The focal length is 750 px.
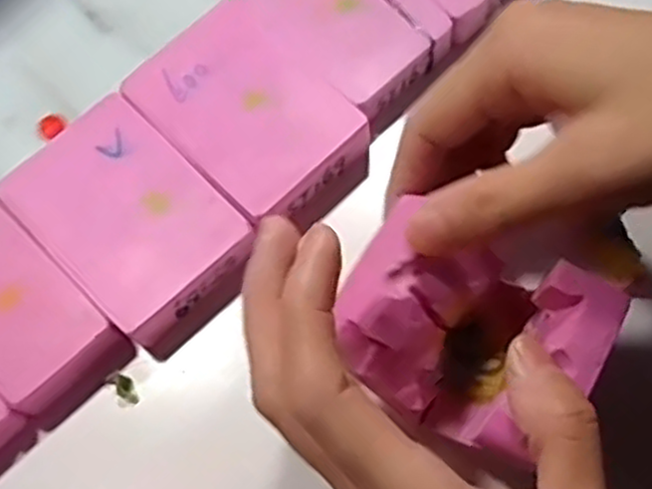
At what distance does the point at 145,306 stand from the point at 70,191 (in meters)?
0.052

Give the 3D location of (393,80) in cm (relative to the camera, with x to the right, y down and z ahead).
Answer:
(2.8, -6.2, 30.2)

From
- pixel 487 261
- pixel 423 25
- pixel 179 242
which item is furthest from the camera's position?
pixel 423 25

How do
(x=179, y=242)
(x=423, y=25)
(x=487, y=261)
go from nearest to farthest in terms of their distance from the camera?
(x=487, y=261)
(x=179, y=242)
(x=423, y=25)

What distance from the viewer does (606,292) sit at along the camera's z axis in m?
0.203

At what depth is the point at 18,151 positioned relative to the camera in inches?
12.25

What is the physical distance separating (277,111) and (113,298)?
0.299 feet

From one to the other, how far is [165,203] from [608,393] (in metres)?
0.175

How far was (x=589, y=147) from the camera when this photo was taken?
0.604 ft

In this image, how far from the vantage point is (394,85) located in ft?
0.995

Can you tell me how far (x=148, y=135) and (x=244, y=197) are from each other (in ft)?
0.141

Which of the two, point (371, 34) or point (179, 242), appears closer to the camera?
point (179, 242)

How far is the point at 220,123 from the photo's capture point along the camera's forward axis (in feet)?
0.958

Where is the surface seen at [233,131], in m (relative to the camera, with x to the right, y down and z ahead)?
(-0.032, -0.040, 0.291)

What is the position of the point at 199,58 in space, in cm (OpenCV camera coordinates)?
(-4.6, -6.8, 30.3)

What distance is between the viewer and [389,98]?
30.6 cm

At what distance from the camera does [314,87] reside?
29.7 cm

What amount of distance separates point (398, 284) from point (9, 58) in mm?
200

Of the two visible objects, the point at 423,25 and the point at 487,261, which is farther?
the point at 423,25

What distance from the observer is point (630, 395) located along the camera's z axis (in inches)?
10.26

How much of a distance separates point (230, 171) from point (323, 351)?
0.122m

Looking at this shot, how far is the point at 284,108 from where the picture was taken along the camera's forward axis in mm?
295
